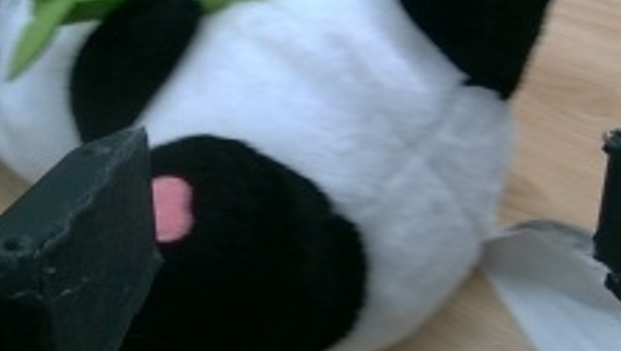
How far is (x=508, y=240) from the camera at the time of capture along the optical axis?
0.669 ft

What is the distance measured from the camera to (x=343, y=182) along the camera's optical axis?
0.156 metres

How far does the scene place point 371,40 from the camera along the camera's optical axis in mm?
159

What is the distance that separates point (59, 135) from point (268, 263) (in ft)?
0.379

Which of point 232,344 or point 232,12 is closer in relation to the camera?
point 232,344

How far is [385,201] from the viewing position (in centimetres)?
16.1

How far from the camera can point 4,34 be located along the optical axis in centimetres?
22.8

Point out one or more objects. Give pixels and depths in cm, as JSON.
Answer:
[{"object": "white tag", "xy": [575, 330], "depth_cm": 20.4}]

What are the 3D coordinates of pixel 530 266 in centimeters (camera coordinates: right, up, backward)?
(7.6, -3.1, -21.0)

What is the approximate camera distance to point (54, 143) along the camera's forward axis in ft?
0.711

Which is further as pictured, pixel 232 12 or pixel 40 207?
pixel 232 12

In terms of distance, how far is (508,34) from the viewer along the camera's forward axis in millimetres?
161

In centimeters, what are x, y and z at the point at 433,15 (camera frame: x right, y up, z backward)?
(3.3, 4.3, -15.8)

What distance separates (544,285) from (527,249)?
0.071 ft

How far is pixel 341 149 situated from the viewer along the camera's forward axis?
0.156 metres

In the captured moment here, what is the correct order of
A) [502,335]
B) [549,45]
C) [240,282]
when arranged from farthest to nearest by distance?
[549,45] → [502,335] → [240,282]

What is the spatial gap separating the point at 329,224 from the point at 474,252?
6.0 centimetres

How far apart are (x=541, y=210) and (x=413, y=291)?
0.089 meters
